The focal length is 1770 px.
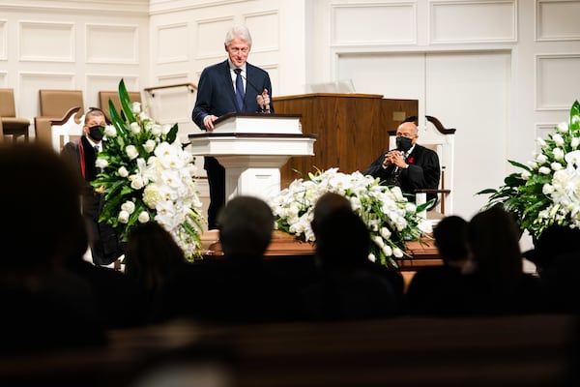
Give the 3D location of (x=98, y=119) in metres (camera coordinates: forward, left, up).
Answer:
(13.75, 1.49, 0.58)

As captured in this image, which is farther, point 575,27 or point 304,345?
point 575,27

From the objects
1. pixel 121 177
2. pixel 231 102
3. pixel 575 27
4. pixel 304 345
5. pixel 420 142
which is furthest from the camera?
pixel 575 27

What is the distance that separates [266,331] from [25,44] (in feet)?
62.1

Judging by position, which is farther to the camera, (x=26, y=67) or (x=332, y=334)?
(x=26, y=67)

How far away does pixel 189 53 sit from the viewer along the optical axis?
69.4ft

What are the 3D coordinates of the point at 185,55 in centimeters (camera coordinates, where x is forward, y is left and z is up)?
(2126, 126, 166)

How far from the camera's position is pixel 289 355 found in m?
2.34

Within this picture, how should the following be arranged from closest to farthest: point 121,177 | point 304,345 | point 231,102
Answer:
1. point 304,345
2. point 121,177
3. point 231,102

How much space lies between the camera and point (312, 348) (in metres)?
2.41

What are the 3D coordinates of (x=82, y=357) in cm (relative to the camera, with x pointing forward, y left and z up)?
(223, 26, -21)

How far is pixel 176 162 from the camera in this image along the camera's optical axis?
9094mm

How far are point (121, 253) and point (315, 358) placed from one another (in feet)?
32.6

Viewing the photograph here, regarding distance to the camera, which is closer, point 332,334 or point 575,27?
point 332,334

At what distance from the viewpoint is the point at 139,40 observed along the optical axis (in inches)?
867

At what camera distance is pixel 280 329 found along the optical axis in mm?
2970

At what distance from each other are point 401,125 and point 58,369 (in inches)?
456

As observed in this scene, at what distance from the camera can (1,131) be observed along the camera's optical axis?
1917cm

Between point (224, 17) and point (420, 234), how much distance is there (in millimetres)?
11576

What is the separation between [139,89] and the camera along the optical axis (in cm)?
2198

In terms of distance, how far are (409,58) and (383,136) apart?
5.81 meters

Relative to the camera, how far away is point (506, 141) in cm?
2014

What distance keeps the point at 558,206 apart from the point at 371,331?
22.5ft
